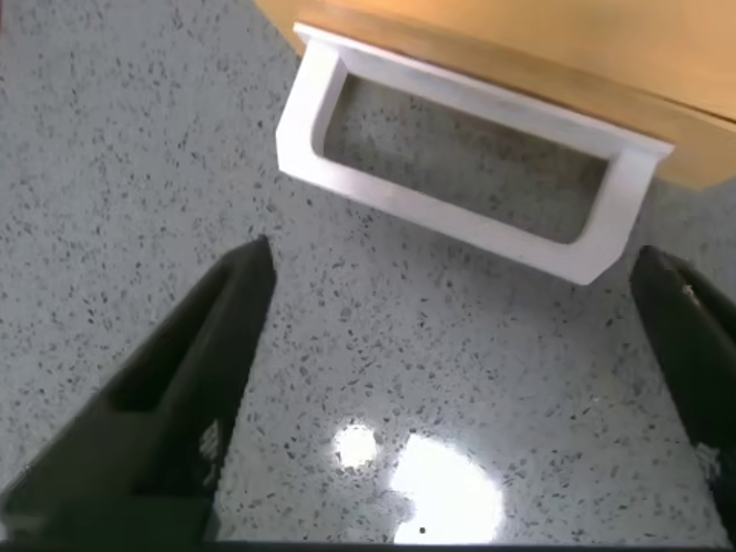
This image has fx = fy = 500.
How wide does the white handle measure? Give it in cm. Somewhere near 5.7 centimetres.
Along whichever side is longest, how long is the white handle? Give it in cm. It's 14.5 centimetres long.
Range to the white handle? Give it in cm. It's about 20.2 centimetres away.
